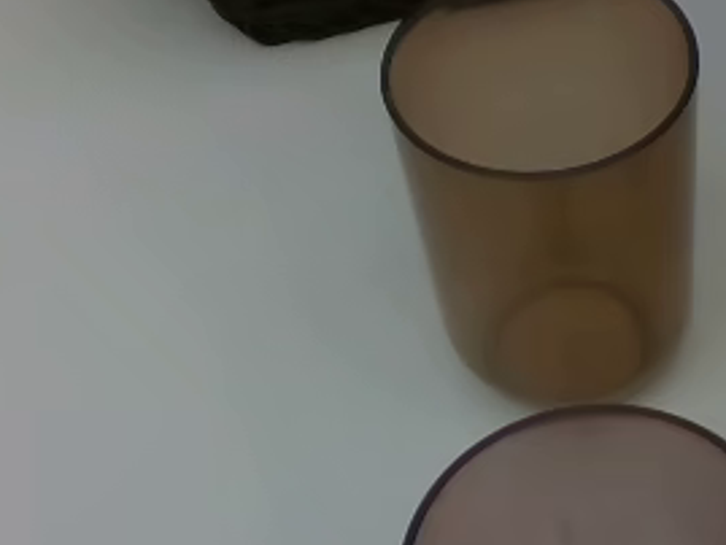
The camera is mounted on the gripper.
A string stretched from the point at (225, 362) to the point at (93, 460) would measure 42 mm.
From where the picture was taken, the point at (338, 279) is about 455 mm away.
Of the point at (595, 120) and the point at (543, 492), the camera is farther from the point at (595, 120).
Measured in 3D, the distance from the point at (314, 74) to the point at (595, 120) is 130 mm.
The image puts the point at (176, 325) at a depth of 452 mm.
